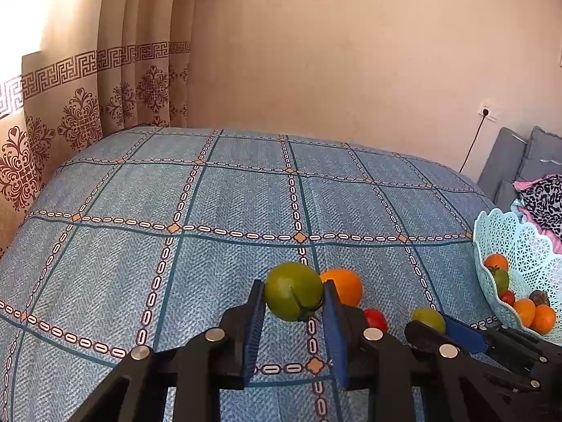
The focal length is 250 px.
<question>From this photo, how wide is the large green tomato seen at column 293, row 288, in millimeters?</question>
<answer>28 mm.</answer>
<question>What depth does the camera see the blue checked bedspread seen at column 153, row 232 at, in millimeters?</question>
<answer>221 mm.</answer>
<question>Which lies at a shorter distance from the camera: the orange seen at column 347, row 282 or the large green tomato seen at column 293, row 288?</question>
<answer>The large green tomato.</answer>
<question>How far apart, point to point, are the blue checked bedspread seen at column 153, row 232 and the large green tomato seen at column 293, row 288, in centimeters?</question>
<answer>17.6 cm.</answer>
